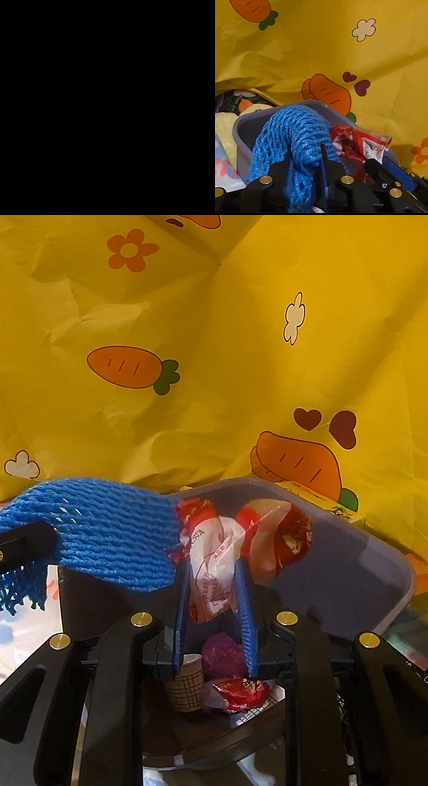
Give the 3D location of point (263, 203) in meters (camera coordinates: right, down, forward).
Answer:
(-0.024, 0.042, 0.056)

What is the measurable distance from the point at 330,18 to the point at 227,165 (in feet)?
1.389

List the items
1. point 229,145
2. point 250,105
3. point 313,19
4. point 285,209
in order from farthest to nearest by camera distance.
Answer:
point 313,19 > point 250,105 > point 229,145 > point 285,209

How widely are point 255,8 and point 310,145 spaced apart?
39.5 cm

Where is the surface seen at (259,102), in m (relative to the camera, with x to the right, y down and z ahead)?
(-0.189, -0.014, 0.460)

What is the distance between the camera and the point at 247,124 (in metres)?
0.205

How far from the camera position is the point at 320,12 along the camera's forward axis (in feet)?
1.321

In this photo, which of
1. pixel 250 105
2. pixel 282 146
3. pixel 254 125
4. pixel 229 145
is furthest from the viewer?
pixel 250 105

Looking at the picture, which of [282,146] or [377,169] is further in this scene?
[377,169]

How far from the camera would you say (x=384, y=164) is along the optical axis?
170mm

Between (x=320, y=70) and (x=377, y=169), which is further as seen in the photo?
(x=320, y=70)

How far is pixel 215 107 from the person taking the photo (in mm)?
456

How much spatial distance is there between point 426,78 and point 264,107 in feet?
1.322

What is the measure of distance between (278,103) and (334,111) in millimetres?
234

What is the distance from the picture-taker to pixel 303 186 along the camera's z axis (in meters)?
0.092

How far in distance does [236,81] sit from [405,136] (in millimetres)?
501

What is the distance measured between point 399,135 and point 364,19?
312mm

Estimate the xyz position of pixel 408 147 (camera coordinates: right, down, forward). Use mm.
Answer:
(238, 108, 377)

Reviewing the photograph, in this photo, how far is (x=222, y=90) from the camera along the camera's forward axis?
424 millimetres

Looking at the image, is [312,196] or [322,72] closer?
[312,196]

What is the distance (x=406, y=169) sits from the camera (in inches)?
14.88

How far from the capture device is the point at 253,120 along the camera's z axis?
213mm

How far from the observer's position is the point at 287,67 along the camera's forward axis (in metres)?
0.500
